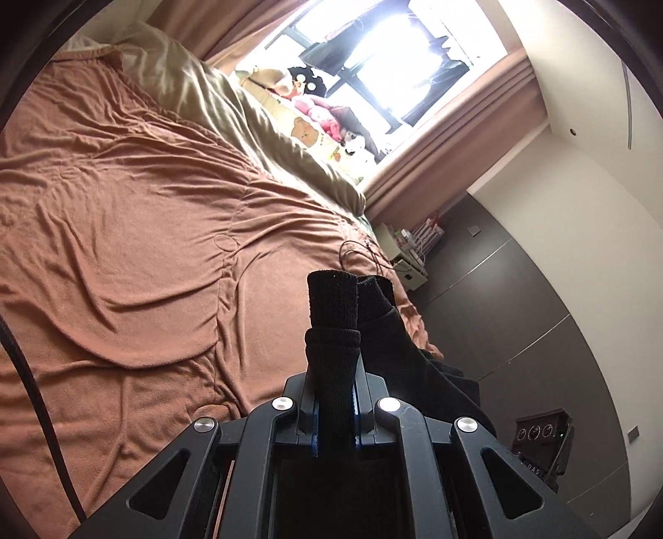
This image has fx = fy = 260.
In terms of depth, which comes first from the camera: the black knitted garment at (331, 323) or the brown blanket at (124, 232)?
the black knitted garment
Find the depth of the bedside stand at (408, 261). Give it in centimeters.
169.8 cm
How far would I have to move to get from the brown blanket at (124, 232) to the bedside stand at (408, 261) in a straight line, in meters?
1.637 m
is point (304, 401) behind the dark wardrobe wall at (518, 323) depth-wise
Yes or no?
no
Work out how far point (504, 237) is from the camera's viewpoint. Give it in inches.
60.1 in
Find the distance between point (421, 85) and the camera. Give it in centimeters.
149.9 cm
